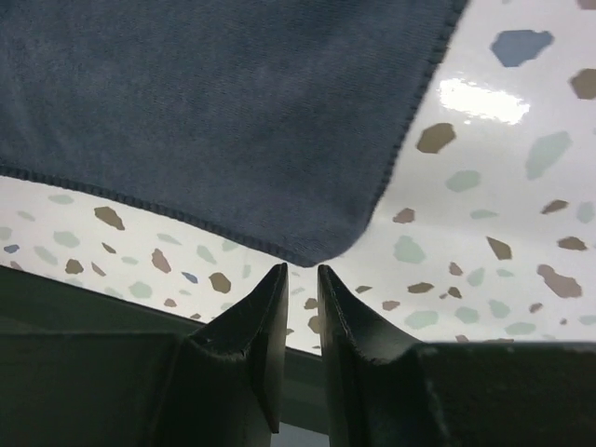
Input: What's the approach-axis offset to the towel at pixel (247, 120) from the fingertips (inches)? Return JSON.
Output: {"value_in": 2.3}
Input: Does the towel appear on the right-hand side relative to the gripper? Return JSON.
Output: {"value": false}
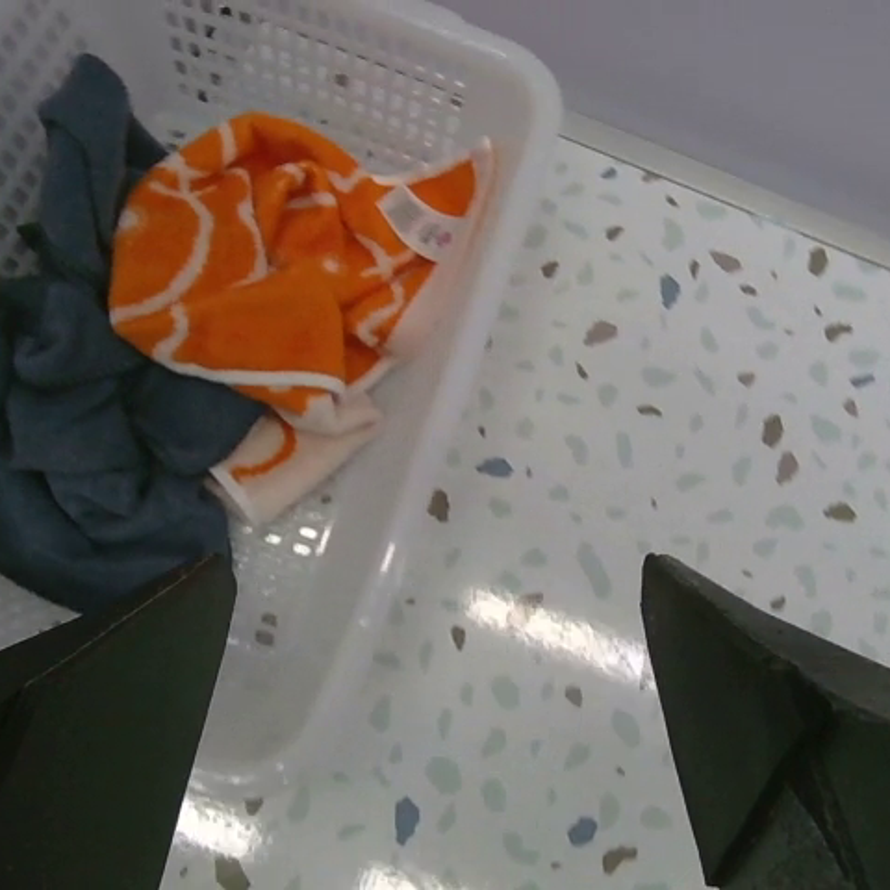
Input: What's the approach-axis offset to the towel at pixel (60, 445) from the fingertips (inches)? Return JSON.
Output: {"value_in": 5.6}
Input: Does the white label appear on the right-hand side relative to the gripper? Return JSON.
Output: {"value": false}
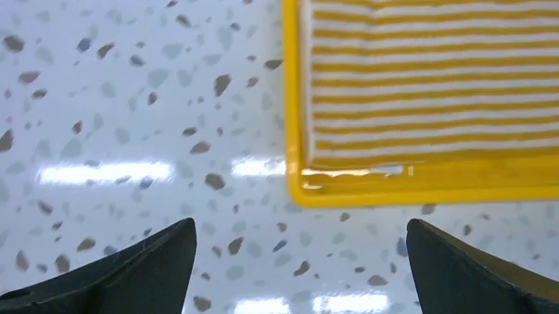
Input: What's the approach-axis offset to the striped towel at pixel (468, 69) from the fingertips (inches)? Return JSON.
Output: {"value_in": 9.8}
Input: Does the yellow tray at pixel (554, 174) appear on the right-hand side relative to the gripper? Return JSON.
Output: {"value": true}
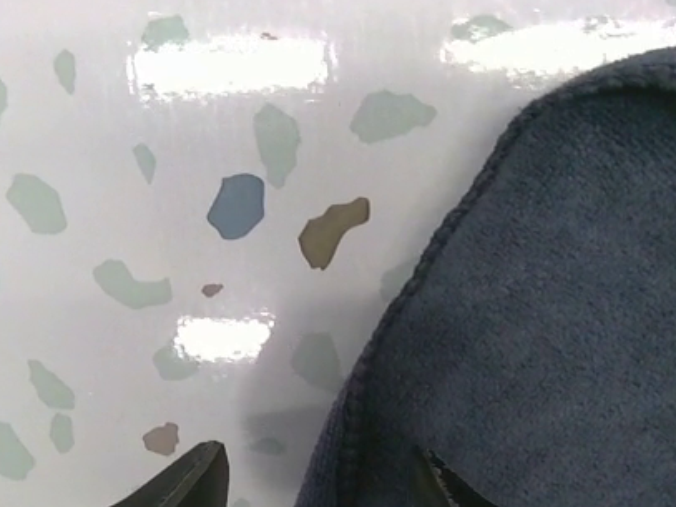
Input: What's the approach-axis offset to the towel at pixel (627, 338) from the fingertips (inches)? Return JSON.
Output: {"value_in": 0.7}
Input: Does the towel appear on the right-hand side relative to the gripper? Return JSON.
Output: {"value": true}
